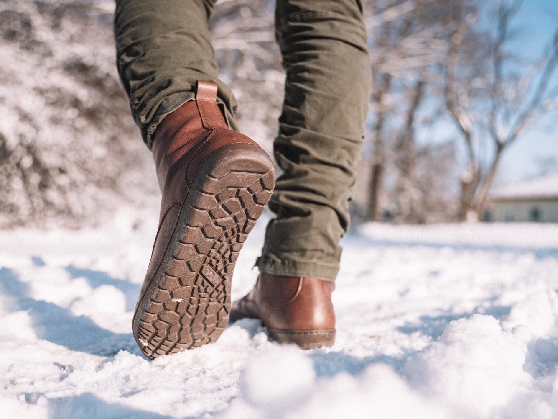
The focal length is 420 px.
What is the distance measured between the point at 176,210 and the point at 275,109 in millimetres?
5983

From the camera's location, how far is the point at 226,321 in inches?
30.9

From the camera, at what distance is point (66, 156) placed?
192 inches

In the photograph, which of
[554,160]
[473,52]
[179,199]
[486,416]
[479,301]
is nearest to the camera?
[486,416]

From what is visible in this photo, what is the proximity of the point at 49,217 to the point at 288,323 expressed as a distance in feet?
16.0

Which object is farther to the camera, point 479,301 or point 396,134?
point 396,134

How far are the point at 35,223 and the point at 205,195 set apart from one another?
4.98 meters

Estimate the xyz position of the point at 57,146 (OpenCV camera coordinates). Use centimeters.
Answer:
(-253, -72, 478)

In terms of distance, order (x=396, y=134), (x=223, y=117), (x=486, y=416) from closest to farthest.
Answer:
(x=486, y=416)
(x=223, y=117)
(x=396, y=134)

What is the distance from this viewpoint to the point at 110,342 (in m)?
0.86

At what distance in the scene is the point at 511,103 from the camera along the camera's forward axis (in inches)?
401

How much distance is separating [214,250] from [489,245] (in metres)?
3.32

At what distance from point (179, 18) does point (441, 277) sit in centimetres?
146

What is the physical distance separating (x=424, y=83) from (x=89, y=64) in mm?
8277

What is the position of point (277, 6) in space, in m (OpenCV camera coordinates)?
(0.00, -0.50, 1.04)

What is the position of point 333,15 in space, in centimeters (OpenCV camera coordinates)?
(12, -44, 95)

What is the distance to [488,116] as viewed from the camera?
10.6 metres

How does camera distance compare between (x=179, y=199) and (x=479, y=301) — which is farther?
(x=479, y=301)

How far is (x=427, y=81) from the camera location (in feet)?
23.8

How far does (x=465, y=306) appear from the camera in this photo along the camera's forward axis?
1.21 m

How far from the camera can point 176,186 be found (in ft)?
2.30

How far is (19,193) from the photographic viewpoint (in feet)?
15.3

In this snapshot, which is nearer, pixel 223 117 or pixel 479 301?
pixel 223 117
